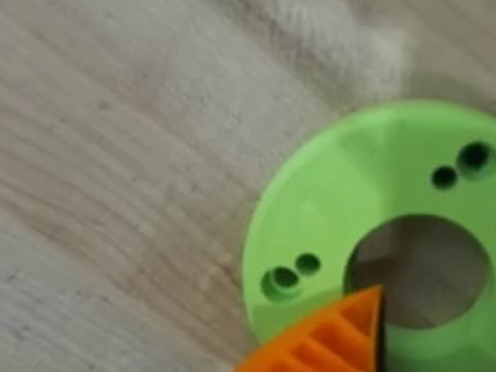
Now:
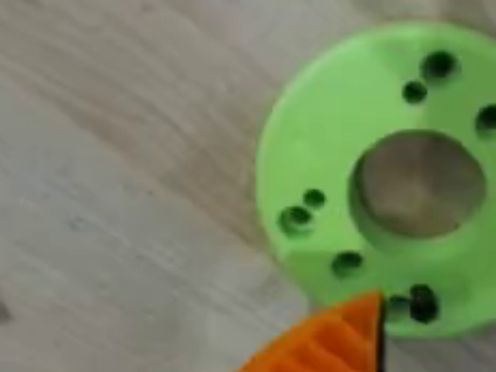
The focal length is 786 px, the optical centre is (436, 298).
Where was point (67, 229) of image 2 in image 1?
[12, 338]
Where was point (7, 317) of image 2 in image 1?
out of view
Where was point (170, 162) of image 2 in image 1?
[127, 265]
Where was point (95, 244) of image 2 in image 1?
[43, 353]
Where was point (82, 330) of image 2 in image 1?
out of view
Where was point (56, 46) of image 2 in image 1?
[5, 145]
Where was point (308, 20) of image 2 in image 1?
[275, 116]
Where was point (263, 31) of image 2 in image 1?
[227, 128]
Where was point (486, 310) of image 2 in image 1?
out of view
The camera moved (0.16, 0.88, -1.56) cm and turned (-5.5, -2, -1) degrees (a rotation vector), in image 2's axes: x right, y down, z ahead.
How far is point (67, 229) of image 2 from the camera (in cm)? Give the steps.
In image 1: (12, 338)
Lens distortion: small
With the camera's turn undone = (12, 338) rotated by (5.5, 2, 1) degrees = (47, 255)
Shift in y = 255 - 229 = 26 px
Pixels from centre = 255 - 298 = -43 px
Depth = (focal length × move down - pixels from centre × move ahead) / shift = (786 × 0.88 - (-43) × (-1.56)) / 26 = (691.68 - 67.08) / 26 = 624.6 / 26 = 24.0 cm
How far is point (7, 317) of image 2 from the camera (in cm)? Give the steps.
In image 1: out of view, so can't triangulate
Estimated depth ≈ 25.2 cm
